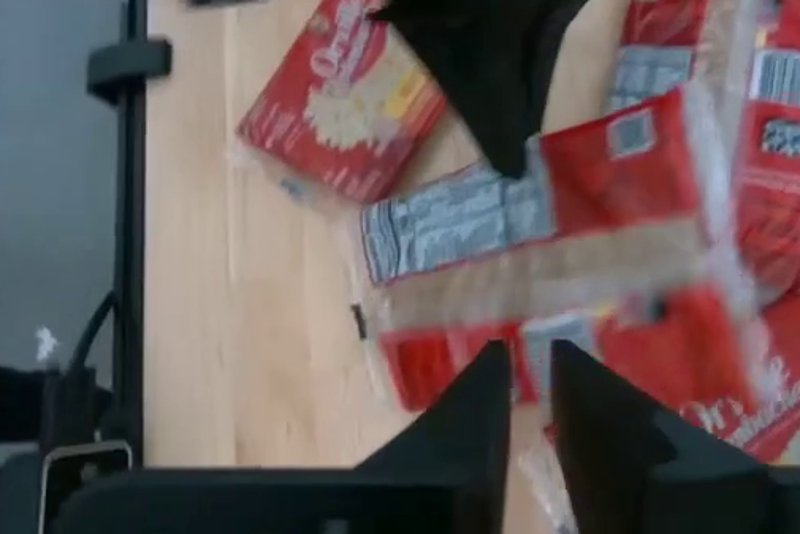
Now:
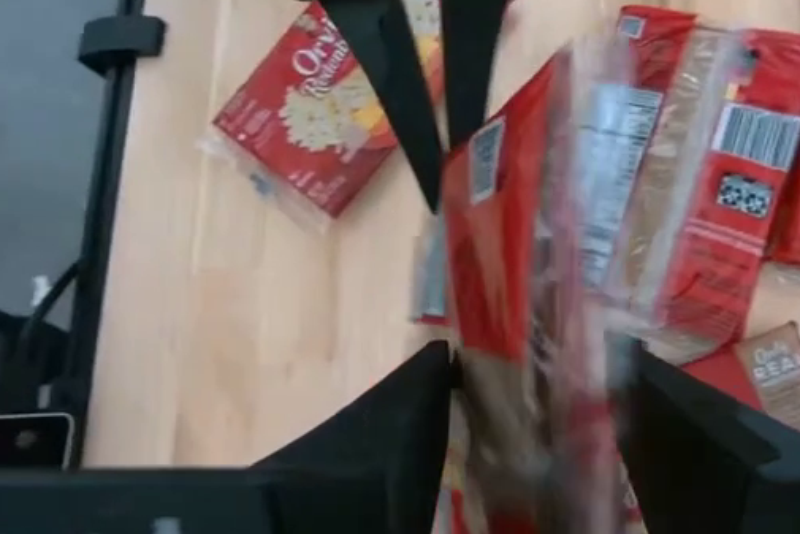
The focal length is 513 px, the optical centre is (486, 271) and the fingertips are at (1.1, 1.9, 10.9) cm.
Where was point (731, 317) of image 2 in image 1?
[791, 262]
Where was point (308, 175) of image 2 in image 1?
[342, 173]
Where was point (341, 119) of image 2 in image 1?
[368, 114]
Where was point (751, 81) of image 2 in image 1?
[780, 26]
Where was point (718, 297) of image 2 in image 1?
[776, 242]
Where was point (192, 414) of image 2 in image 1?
[251, 427]
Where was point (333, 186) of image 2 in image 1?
[369, 181]
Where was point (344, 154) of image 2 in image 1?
[376, 148]
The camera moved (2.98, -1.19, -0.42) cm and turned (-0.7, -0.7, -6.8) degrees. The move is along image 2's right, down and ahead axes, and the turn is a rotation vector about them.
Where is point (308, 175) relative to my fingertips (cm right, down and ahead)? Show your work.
In image 1: (342, 173)
Lens distortion: small
Corrected for the turn = (342, 173) rotated by (0.7, 0.7, 6.8) degrees = (361, 151)
Disparity in x = 361 - 308 = 53 px
Pixels from centre = 361 - 486 = -125 px
Depth = (focal length × move right - pixels from centre × move ahead) / disparity = (513 × 2.98 - (-125) × (-0.42)) / 53 = (1528.74 - 52.5) / 53 = 1476.24 / 53 = 27.9 cm
Right of the camera = (x - centre x) × depth / focal length = (308 - 486) × 27.9 / 513 = -9.7 cm
Down from the camera = (y - centre y) × depth / focal length = (175 - 271) × 27.9 / 513 = -5.2 cm
From the fingertips = (right, down, depth) - fingertips = (-9.7, -5.2, 27.9) - (1.1, 1.9, 10.9) = (-10.8, -7.1, 17.0) cm
Would closing now pinch that exact spot? no
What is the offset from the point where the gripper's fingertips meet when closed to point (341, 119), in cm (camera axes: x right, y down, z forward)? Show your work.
In image 1: (368, 114)
Lens distortion: small
Corrected for the turn = (368, 114) rotated by (0.7, 0.7, 6.8) degrees = (394, 95)
Disparity in x = 394 - 341 = 53 px
Pixels from centre = 394 - 486 = -92 px
Depth = (focal length × move right - pixels from centre × move ahead) / disparity = (513 × 2.98 - (-92) × (-0.42)) / 53 = (1528.74 - 38.64) / 53 = 1490.1 / 53 = 28.1 cm
Right of the camera = (x - centre x) × depth / focal length = (341 - 486) × 28.1 / 513 = -7.9 cm
Down from the camera = (y - centre y) × depth / focal length = (119 - 271) × 28.1 / 513 = -8.3 cm
From the fingertips = (right, down, depth) - fingertips = (-7.9, -8.3, 28.1) - (1.1, 1.9, 10.9) = (-9.0, -10.2, 17.2) cm
Would closing now pinch that exact spot? no
